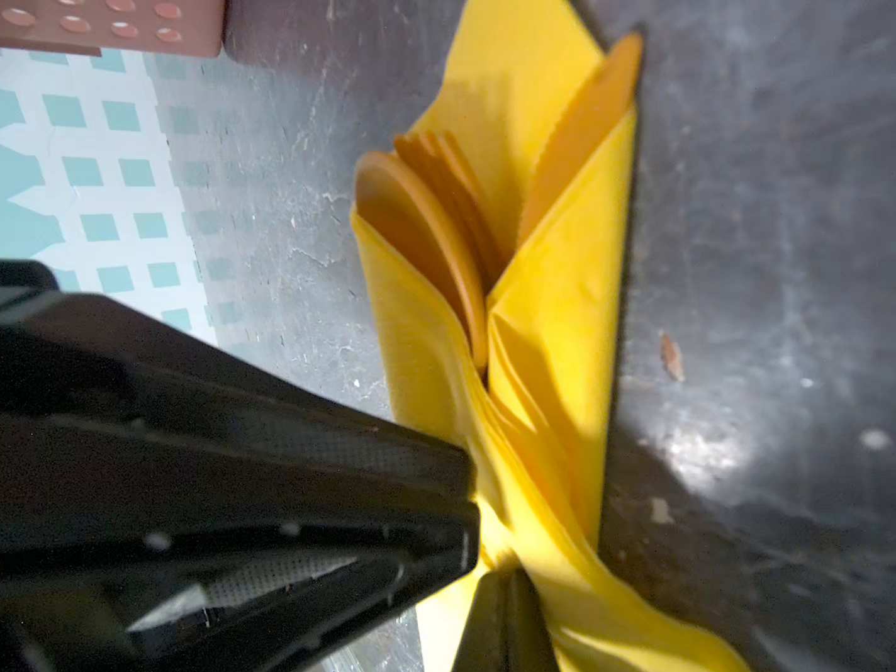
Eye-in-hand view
Calculate the gripper-frame translation, excluding approach, that aligns the gripper with the napkin @ (567, 328). Answer in millimetres. Roughly is fine.

right 11 and up 61

